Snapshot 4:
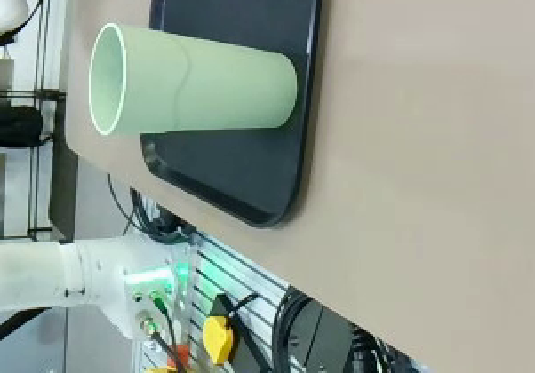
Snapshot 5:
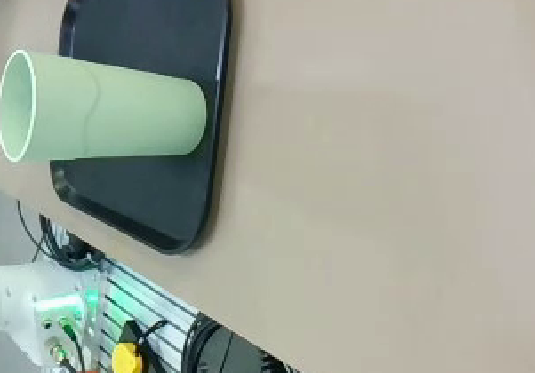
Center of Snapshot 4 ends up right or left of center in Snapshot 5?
left

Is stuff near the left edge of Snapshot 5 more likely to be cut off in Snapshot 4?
no

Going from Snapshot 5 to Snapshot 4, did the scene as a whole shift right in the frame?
yes

